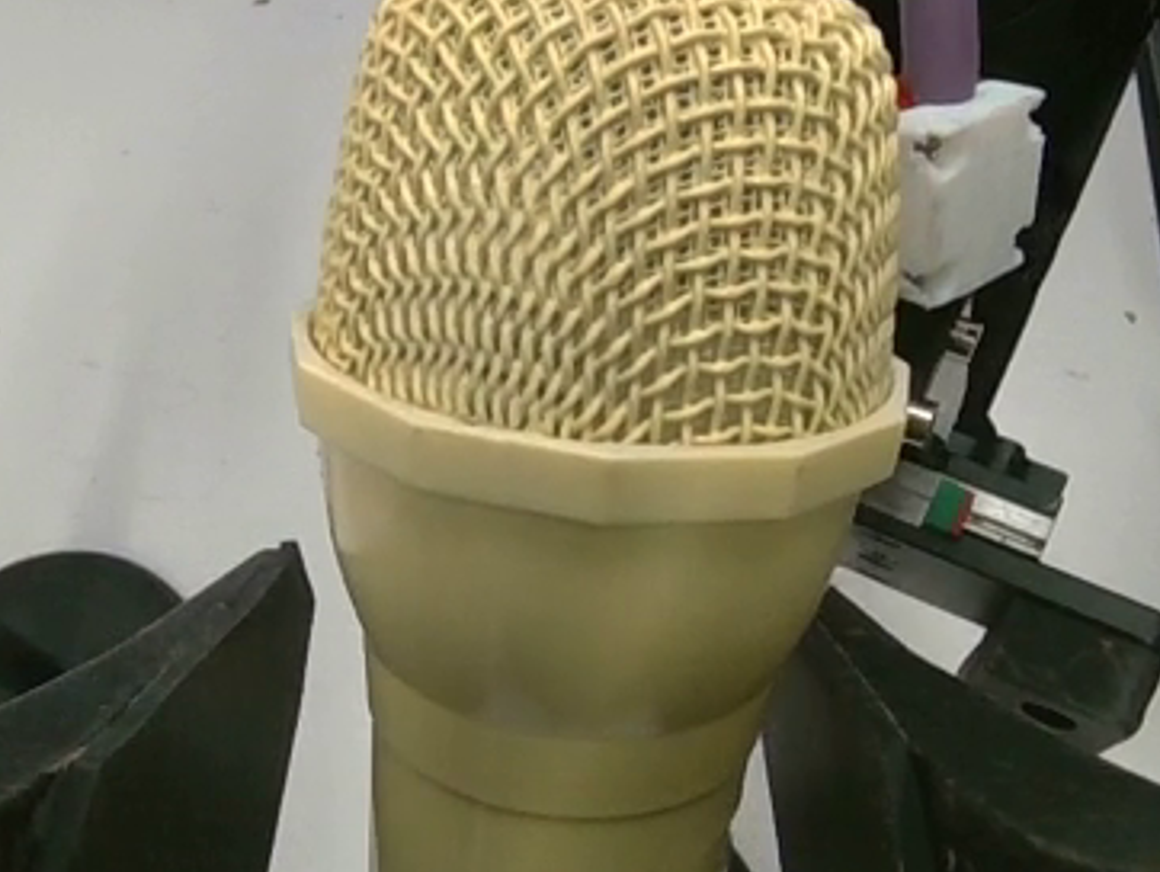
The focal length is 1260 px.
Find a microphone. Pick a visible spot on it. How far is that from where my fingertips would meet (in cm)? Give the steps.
Where the fingertips would meet: at (528, 587), depth ≈ 14.9 cm
Microphone: at (607, 383), depth ≈ 9.5 cm
Forward = object depth - fingertip depth = 9.5 - 14.9 = -5.4 cm
Right of the fingertips ≈ 0.8 cm
Down from the fingertips ≈ -2.2 cm
Distance = √(forward² + right² + down²) = √((-5.4)² + 0.8² + (-2.2)²) = 5.9 cm
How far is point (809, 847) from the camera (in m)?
0.115
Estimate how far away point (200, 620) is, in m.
0.120
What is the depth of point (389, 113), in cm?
9.9
